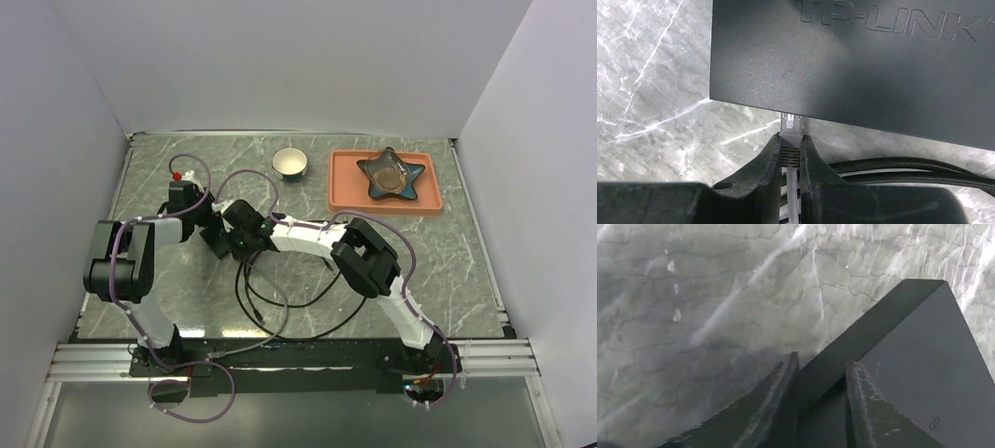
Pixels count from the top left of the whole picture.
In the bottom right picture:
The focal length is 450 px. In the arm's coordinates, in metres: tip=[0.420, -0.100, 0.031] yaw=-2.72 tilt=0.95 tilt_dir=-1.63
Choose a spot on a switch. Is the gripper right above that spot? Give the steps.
Switch: pixel (933, 366)
Going straight down, the gripper lands at: (791, 360)
Error right in the picture ≈ 0.052 m
Error up in the picture ≈ -0.004 m
Picture right, in the arm's axes = (cos(yaw), sin(yaw)) = (cos(-2.72), sin(-2.72)) = (-0.912, -0.409)
Picture up, in the arm's axes = (-sin(yaw), cos(yaw)) = (0.409, -0.912)
Move = error right × picture right + error up × picture up = 0.052 × (-0.912, -0.409) + (-0.004) × (0.409, -0.912) = (-0.049, -0.018) m
Goal = tip + move = (0.420, -0.100) + (-0.049, -0.018) = (0.371, -0.118) m
Length of the move = √((-0.049)² + (-0.018)²) = 0.052 m
Lined up (within 0.02 m)? 0.052 ≥ 0.02, so no
